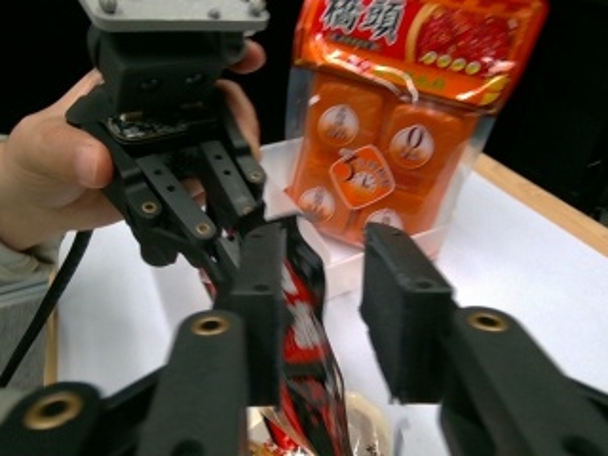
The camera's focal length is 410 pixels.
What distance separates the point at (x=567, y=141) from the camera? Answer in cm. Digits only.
149.2
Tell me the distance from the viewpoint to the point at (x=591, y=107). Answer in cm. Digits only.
139.5
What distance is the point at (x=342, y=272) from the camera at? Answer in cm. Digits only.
34.5
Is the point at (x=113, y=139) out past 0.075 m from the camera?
Yes
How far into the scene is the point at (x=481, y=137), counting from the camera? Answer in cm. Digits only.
35.3
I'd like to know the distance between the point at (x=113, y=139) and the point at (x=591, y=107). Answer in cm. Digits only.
164.5
